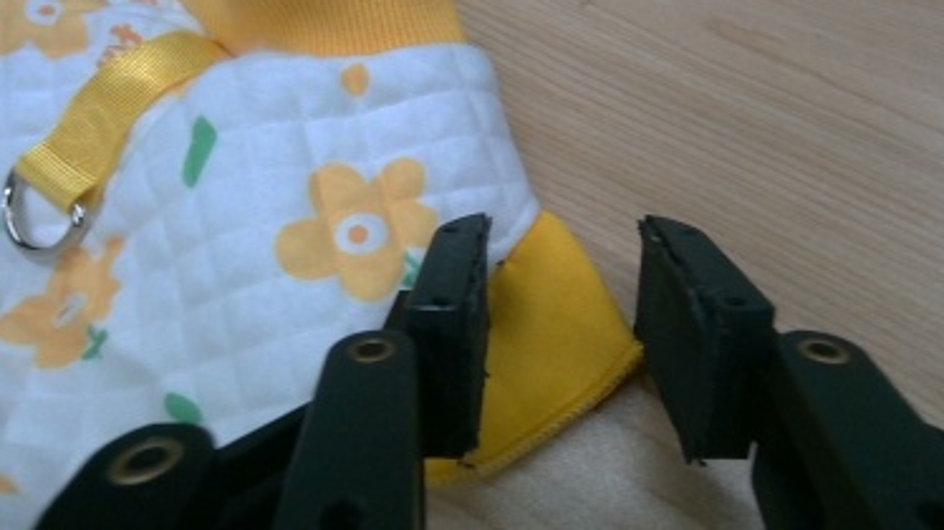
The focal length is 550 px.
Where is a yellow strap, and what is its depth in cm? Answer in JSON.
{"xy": [69, 165], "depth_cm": 10.1}
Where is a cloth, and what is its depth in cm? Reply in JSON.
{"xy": [301, 162], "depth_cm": 9.4}
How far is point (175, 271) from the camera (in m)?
0.090
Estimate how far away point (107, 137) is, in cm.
10.2
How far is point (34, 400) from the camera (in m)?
0.088
